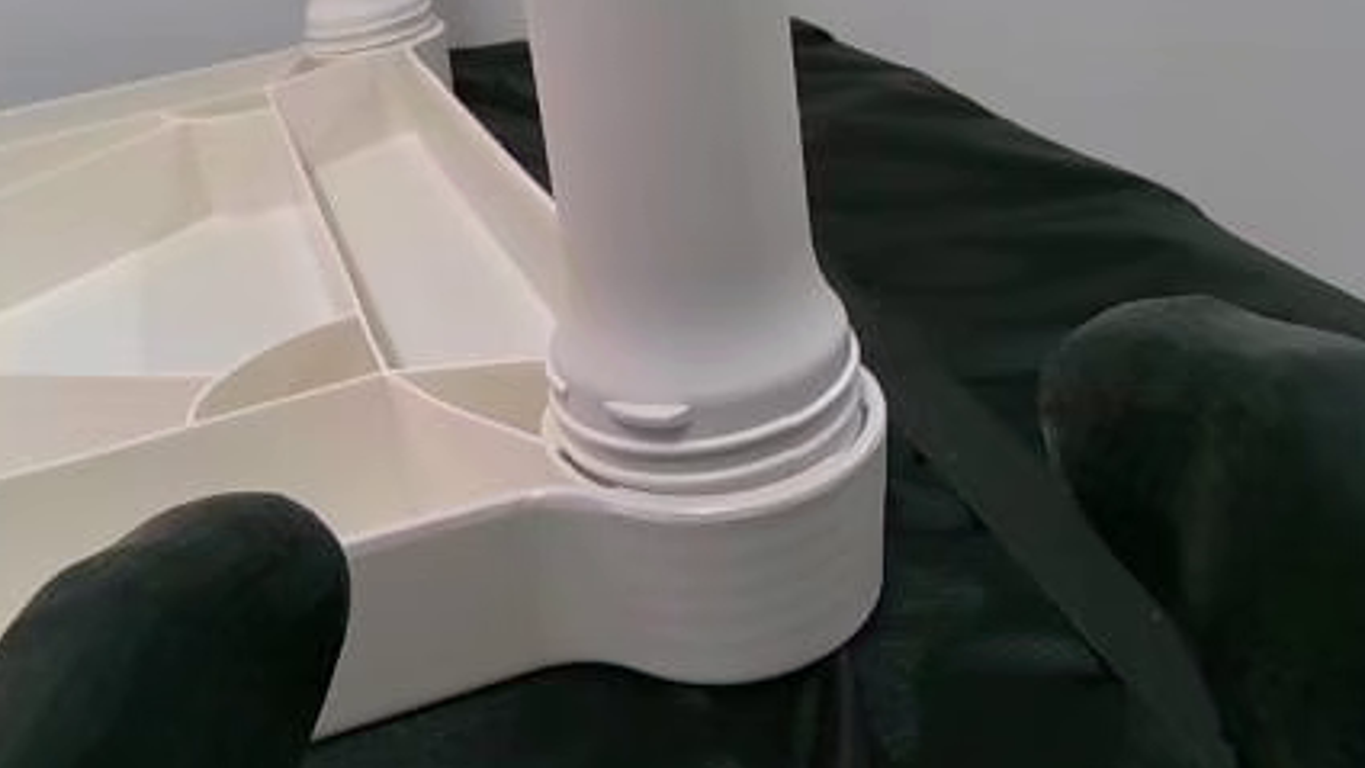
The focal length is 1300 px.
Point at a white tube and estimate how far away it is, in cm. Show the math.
Location: (704, 358)
Edges: (535, 55), (788, 30)
Apparent size = √((788 - 535)² + (55 - 30)²) = 254 px
Real size ≈ 3.3 cm
Distance = focal length × real size / apparent size = 1300 × 3.3 / 254 = 16.9 cm
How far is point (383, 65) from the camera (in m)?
0.471
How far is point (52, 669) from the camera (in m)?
0.071
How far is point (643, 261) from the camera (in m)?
0.176
